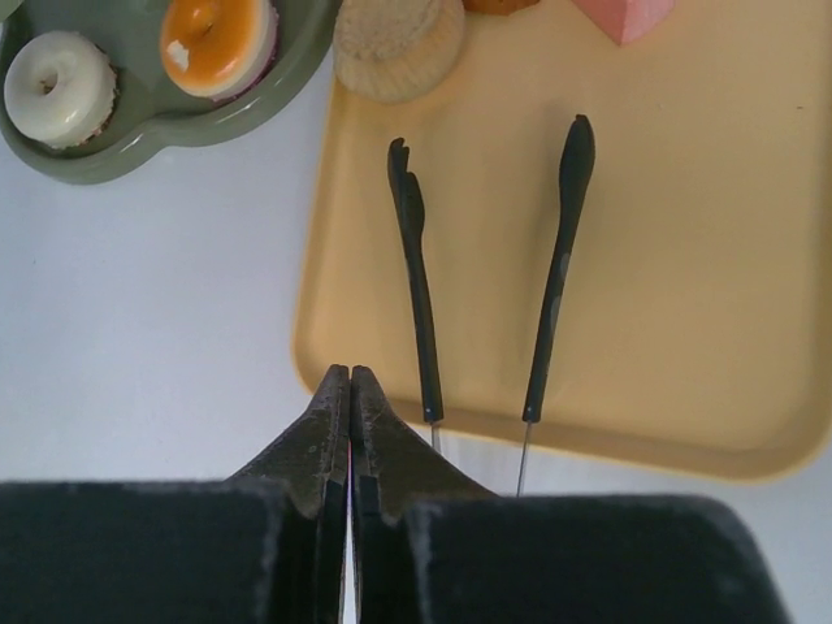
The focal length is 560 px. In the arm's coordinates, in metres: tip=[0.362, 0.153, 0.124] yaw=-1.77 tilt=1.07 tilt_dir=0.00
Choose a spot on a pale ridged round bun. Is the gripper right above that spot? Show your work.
Pale ridged round bun: at (399, 44)
Going straight down, the gripper lands at: (434, 381)
Error right in the image ≈ -0.008 m
Error up in the image ≈ 0.148 m
Image right, in the arm's axes = (cos(yaw), sin(yaw)) = (cos(-1.77), sin(-1.77)) = (-0.198, -0.980)
Image up, in the arm's axes = (-sin(yaw), cos(yaw)) = (0.980, -0.198)
Move = error right * image right + error up * image up = -0.008 * (-0.198, -0.980) + 0.148 * (0.980, -0.198) = (0.147, -0.021) m
Target = tip + move = (0.362, 0.153) + (0.147, -0.021) = (0.509, 0.132) m
Distance to move = sqrt(0.147^2 + (-0.021)^2) = 0.148 m
Lined up (within 0.02 m)? 0.148 >= 0.02, so no
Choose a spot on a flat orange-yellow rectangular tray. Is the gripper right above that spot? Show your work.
Flat orange-yellow rectangular tray: at (711, 259)
Going straight down, the gripper lands at: (434, 381)
Error right in the image ≈ 0.115 m
Error up in the image ≈ 0.049 m
Image right, in the arm's axes = (cos(yaw), sin(yaw)) = (cos(-1.77), sin(-1.77)) = (-0.198, -0.980)
Image up, in the arm's axes = (-sin(yaw), cos(yaw)) = (0.980, -0.198)
Move = error right * image right + error up * image up = 0.115 * (-0.198, -0.980) + 0.049 * (0.980, -0.198) = (0.025, -0.122) m
Target = tip + move = (0.362, 0.153) + (0.025, -0.122) = (0.387, 0.031) m
Distance to move = sqrt(0.025^2 + (-0.122)^2) = 0.125 m
Lined up (within 0.02 m)? 0.125 >= 0.02, so no
